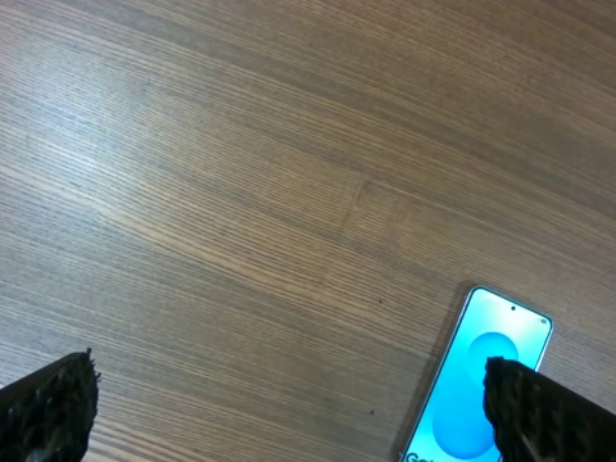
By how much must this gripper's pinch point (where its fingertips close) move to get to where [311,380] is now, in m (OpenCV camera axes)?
(0.005, 0.072, 0.199)

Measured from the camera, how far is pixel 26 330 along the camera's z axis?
0.881ft

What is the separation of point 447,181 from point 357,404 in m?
0.18

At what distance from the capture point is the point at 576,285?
32.7 cm

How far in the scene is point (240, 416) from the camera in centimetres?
28.6

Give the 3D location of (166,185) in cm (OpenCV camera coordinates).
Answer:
(-9.8, -3.2, 28.6)

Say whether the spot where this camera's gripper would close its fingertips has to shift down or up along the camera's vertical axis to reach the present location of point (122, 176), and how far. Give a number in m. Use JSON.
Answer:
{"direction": "up", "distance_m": 0.071}

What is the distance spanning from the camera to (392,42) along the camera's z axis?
31.5 centimetres

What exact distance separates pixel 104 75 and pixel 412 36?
226 mm

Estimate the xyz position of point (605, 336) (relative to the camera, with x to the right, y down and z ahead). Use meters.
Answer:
(0.233, 0.083, 0.328)

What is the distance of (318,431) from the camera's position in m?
0.29

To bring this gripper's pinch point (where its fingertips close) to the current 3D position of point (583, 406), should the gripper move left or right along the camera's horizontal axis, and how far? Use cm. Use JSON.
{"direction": "right", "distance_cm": 5.0}

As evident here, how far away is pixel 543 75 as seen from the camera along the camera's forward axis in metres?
0.33

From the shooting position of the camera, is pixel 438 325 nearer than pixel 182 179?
No

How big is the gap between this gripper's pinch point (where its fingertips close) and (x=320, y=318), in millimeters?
204

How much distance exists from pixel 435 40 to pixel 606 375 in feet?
0.96

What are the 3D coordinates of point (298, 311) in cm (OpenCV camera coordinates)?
(-0.7, 5.7, 29.5)

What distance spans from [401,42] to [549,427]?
29.9 centimetres

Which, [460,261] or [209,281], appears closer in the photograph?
[209,281]

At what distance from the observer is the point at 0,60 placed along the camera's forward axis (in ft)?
0.90

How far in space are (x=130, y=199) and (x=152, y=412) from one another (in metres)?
0.15

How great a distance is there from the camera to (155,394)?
0.28 m

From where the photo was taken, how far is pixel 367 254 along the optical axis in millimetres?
304

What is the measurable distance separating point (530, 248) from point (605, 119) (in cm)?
12.3

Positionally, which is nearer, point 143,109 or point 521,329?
point 143,109
